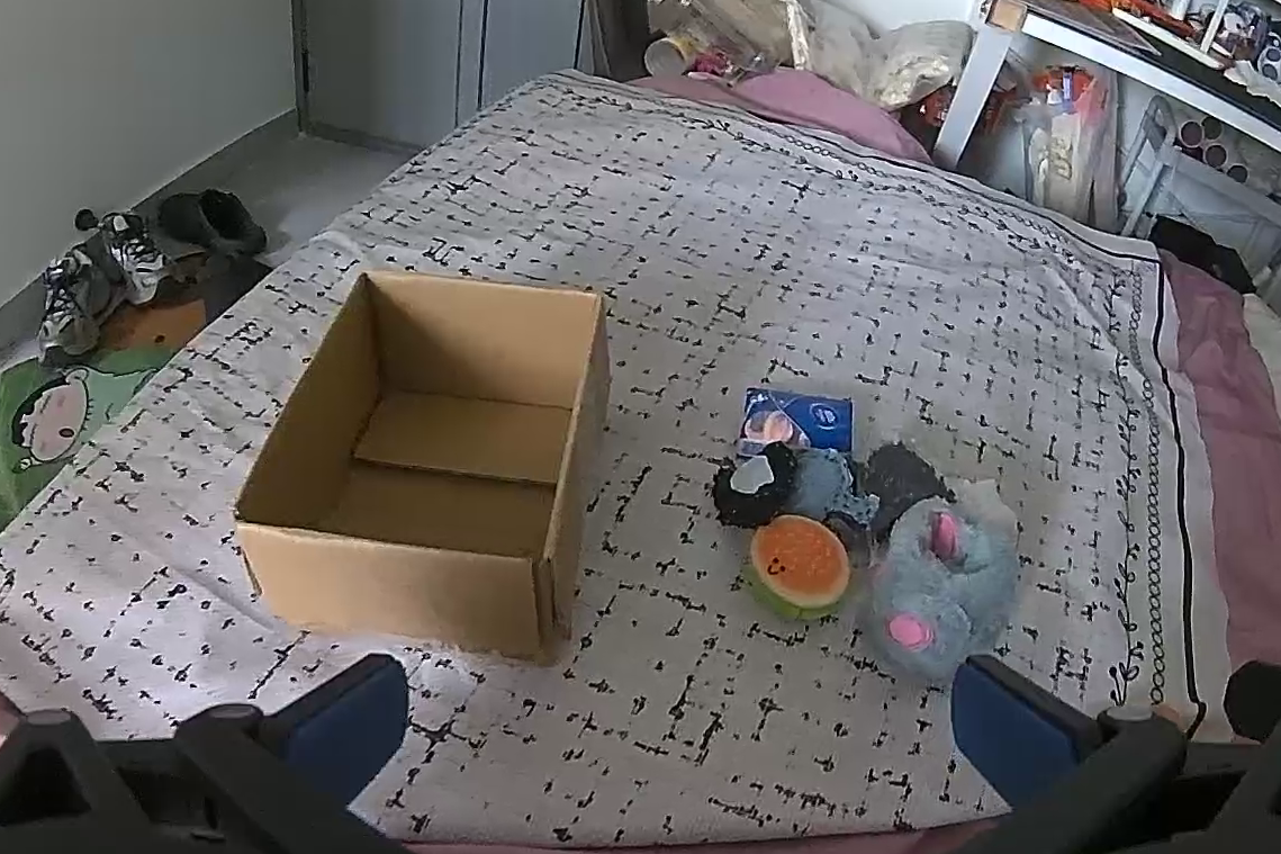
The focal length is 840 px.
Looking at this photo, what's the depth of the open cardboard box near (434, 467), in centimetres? Somewhere near 48.9 cm.
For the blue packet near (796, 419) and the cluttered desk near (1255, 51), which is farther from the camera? The cluttered desk is the farther one.
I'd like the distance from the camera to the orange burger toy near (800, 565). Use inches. It's 17.1 in away.
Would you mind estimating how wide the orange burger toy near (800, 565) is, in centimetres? My estimate is 5.8 cm.
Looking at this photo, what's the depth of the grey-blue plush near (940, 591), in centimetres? About 39.7 cm from the camera.
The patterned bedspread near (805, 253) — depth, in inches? That's 28.5 in.
